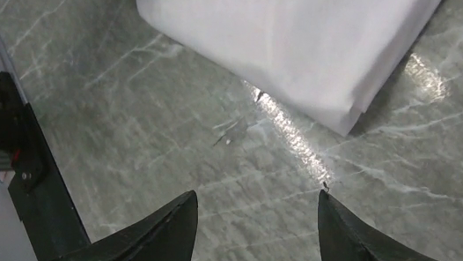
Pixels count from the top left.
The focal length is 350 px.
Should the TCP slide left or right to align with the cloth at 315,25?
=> Right
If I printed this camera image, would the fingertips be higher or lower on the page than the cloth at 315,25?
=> Lower
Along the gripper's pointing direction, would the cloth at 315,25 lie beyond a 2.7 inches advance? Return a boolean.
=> True
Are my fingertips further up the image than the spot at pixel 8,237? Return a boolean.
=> True
